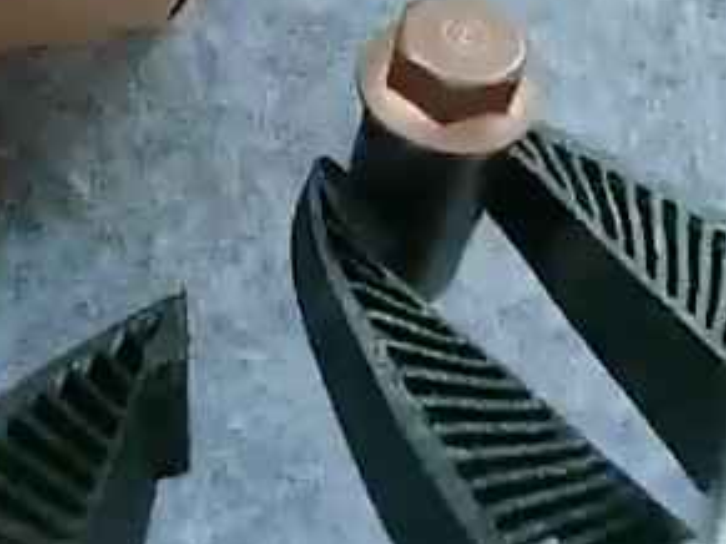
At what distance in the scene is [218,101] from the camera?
0.240m

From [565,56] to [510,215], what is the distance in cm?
14.2

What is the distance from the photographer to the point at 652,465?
286 mm

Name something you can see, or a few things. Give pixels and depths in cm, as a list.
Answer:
- bolt (447,61): 11.9 cm

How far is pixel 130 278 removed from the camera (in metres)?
0.233

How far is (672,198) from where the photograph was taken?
143 millimetres

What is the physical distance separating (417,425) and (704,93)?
0.700 ft

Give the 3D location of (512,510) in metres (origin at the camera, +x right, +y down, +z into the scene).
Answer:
(0.013, 0.020, 0.103)

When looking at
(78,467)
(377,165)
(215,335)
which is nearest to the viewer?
(78,467)

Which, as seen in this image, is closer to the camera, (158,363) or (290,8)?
(158,363)

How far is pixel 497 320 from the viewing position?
0.272 m

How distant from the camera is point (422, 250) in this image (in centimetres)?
14.4

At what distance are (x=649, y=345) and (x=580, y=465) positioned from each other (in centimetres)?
3.2

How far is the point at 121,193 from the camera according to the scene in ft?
0.761

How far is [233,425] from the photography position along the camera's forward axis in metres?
0.244

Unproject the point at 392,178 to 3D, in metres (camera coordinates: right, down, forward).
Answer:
(0.004, -0.011, 0.132)

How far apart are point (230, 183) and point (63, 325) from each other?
0.047 meters

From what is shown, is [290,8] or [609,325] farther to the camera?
[290,8]
